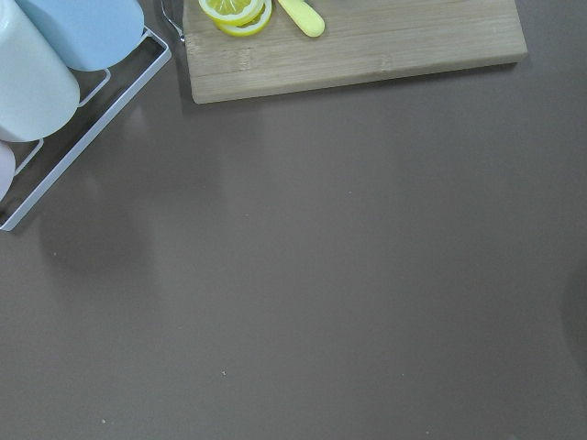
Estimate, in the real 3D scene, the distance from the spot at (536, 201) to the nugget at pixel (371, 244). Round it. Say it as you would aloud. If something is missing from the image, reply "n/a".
n/a

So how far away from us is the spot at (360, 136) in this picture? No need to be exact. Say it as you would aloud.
Four hundred twelve millimetres.

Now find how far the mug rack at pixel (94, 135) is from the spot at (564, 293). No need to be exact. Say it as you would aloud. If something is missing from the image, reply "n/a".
Four hundred sixty-four millimetres.

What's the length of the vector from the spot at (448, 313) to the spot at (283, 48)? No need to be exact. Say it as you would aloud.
Two hundred ninety-two millimetres.

